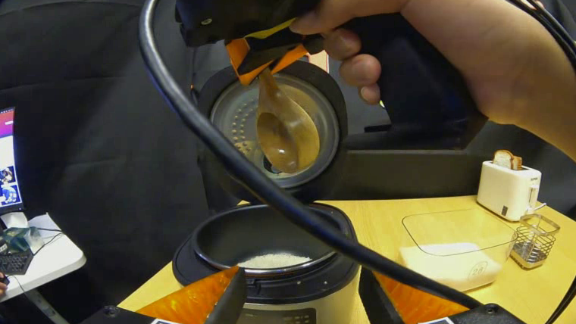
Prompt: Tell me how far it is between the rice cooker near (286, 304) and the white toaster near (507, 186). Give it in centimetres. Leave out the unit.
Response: 65

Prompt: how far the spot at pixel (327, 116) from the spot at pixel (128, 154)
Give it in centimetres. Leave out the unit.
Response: 78

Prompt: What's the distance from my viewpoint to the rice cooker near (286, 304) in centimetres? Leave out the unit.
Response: 16

